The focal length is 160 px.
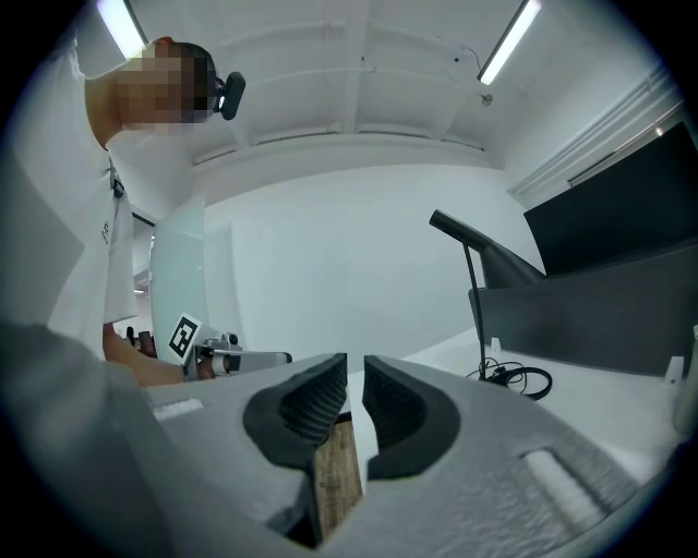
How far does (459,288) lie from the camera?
60.45 inches

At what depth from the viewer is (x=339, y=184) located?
163.8 cm

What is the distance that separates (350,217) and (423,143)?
2.034 metres

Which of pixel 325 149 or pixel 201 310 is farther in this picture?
pixel 325 149

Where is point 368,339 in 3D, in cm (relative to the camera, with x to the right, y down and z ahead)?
(15.0, 56.0, 139.6)

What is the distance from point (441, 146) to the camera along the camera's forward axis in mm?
2148

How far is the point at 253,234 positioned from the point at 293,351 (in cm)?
117.4

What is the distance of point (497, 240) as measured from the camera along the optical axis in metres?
1.689

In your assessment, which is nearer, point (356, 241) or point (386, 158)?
point (356, 241)

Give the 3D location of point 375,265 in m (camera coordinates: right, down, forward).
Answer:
(0.229, -0.100, 1.511)

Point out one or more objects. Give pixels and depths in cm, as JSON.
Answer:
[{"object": "lamp", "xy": [478, 317], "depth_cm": 33.7}]

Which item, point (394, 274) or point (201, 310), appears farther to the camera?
point (394, 274)

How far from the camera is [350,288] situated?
1.458 m

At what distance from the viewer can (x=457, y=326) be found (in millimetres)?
1469

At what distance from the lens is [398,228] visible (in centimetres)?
159.6

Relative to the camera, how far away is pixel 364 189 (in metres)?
1.652

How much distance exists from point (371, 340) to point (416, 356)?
0.686 m

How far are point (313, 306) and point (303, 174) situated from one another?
1.632 meters
